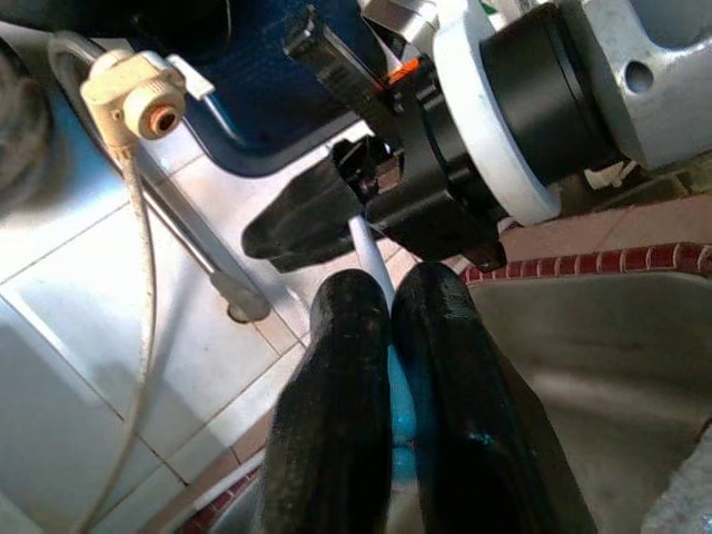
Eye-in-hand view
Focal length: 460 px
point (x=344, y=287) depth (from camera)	8.7 cm
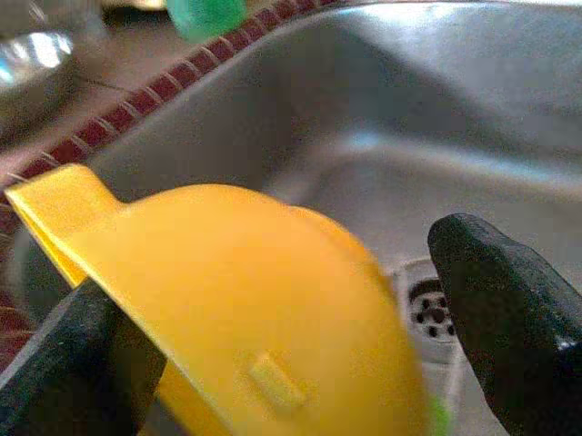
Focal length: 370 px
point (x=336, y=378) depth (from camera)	6.3 cm
